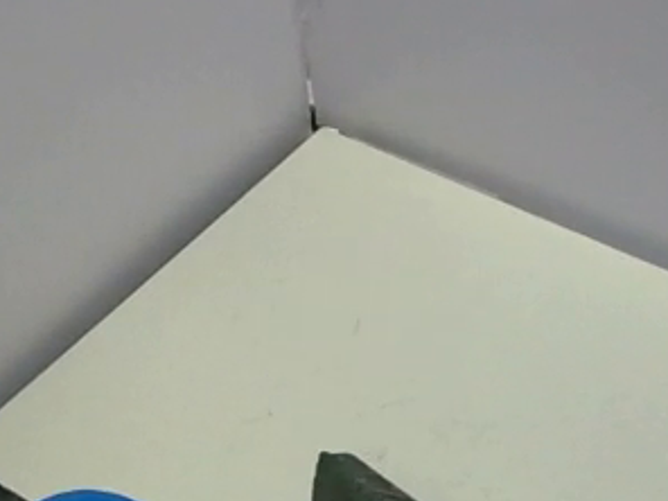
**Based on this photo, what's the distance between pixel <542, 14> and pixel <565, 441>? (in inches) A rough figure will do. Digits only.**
13

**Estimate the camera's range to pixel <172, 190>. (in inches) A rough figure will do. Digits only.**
36

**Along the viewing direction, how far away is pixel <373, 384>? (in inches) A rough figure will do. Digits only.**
32

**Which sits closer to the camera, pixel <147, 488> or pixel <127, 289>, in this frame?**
pixel <147, 488>

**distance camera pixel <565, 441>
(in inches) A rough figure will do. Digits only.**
30

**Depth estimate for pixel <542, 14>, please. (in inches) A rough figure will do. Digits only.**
31

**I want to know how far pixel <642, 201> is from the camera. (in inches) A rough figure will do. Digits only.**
33

